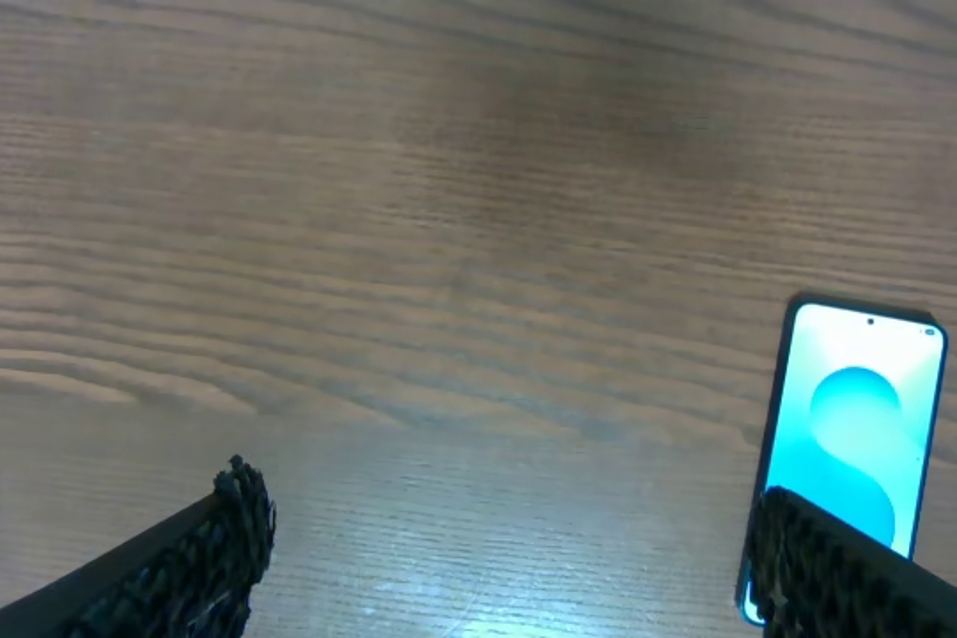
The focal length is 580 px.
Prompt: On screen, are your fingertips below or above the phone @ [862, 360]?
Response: In the frame, the fingertips are below the phone @ [862, 360].

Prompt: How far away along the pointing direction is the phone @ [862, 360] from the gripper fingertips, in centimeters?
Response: 16.8 centimetres forward.

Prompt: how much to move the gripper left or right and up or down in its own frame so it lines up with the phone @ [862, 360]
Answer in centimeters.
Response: It's 17.0 centimetres right and 6.6 centimetres down.

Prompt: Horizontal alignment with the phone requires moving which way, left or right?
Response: Right, judging by the image.

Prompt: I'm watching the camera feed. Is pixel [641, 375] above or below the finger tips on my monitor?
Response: Pixel [641, 375] appears above the finger tips in the image.

